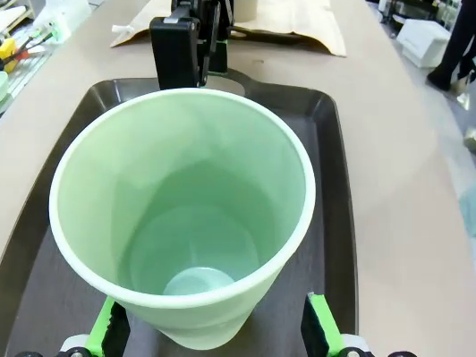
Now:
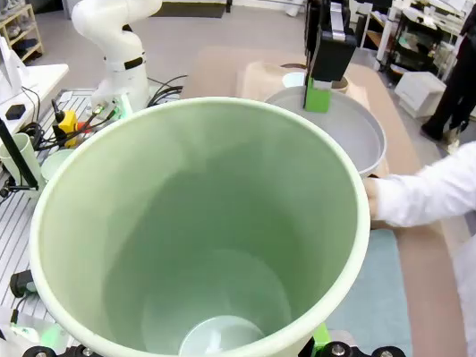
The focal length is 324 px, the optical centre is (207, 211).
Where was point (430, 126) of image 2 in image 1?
[437, 76]
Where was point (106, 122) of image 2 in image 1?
[41, 44]
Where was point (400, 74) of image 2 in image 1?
[402, 23]
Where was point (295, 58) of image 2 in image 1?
out of view
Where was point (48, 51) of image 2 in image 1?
hidden
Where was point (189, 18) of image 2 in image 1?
out of view
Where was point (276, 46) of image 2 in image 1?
out of view
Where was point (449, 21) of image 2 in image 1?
out of view
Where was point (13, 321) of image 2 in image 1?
out of view
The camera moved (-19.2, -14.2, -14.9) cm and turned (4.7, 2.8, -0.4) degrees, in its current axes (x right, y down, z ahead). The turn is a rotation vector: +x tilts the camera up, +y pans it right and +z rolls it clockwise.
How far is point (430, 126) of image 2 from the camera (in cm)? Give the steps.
Match in image 1: (437, 76)
Lens distortion: too large to triangulate
Depth ≈ 203.9 cm
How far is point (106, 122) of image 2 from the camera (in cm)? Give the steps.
Match in image 1: (41, 44)
Lens distortion: too large to triangulate
Depth ≈ 92.1 cm
